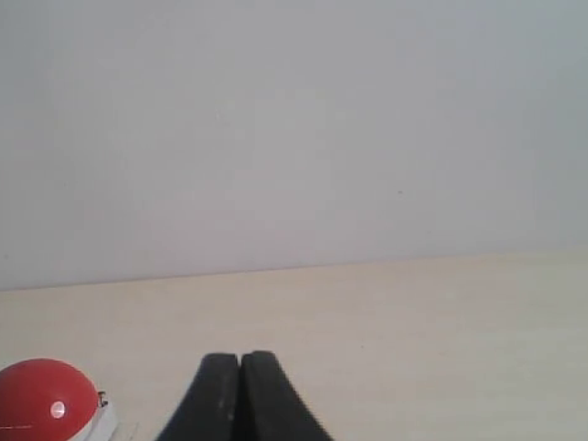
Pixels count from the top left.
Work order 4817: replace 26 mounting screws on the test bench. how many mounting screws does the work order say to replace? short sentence The work order says to replace 26 mounting screws.
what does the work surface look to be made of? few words Light wood or wood-look laminate
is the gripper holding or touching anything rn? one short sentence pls No, it doesn't appear to be holding anything.
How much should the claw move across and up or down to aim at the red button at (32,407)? Left by 131 mm, down by 182 mm.
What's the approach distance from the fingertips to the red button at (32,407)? 243 mm.
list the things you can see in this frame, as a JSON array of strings ["red dome-shaped button", "black gripper fingers", "light wood-look tabletop", "plain pale wall"]
